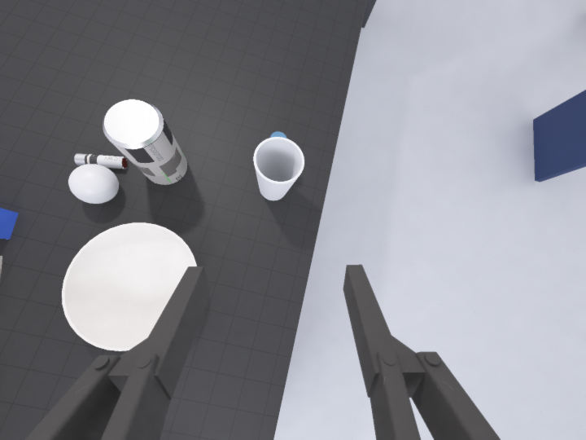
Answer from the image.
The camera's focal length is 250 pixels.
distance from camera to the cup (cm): 40
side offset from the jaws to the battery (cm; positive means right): -28
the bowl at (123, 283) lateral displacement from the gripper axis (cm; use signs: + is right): -23
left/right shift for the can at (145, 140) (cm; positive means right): -16
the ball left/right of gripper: left
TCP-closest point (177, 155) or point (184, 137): point (177, 155)
